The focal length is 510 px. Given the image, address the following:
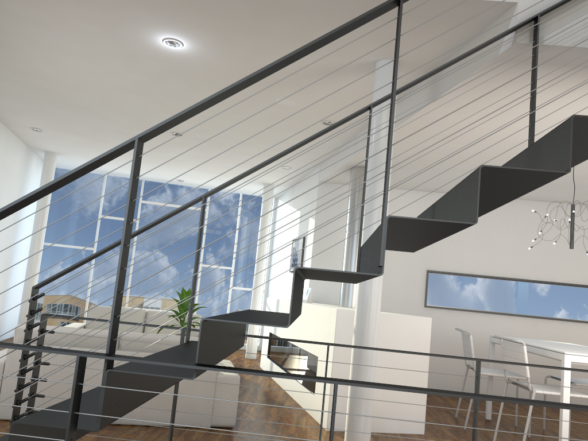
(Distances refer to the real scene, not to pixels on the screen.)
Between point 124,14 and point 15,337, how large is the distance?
2.08m

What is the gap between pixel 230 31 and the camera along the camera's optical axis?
2.98m

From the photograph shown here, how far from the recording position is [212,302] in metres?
7.82

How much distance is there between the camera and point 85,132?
213 inches

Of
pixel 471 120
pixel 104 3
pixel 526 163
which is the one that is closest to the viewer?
pixel 526 163

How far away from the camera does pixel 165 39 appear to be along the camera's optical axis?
124 inches

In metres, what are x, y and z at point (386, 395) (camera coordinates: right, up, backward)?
(0.66, -1.16, -3.67)

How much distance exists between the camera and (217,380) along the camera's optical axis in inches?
132

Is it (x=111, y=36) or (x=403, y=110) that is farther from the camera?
(x=403, y=110)

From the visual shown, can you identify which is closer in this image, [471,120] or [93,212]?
[471,120]

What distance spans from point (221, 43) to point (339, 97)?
1034 mm

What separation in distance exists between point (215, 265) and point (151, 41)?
16.3ft

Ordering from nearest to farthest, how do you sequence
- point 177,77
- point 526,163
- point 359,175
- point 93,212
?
1. point 526,163
2. point 177,77
3. point 359,175
4. point 93,212

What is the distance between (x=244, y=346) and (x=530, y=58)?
6187 mm

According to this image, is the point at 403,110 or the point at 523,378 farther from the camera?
the point at 523,378

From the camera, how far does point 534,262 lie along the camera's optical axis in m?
5.56

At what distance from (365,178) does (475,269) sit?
3724 millimetres

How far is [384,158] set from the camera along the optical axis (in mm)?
3060

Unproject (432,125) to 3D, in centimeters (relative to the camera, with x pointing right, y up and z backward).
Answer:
(98, 77, -361)

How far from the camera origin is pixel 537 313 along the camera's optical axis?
220 inches

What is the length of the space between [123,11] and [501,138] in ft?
8.82

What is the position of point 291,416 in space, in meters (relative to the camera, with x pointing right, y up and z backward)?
(-0.02, -1.39, -3.87)

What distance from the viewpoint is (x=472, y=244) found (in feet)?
18.4
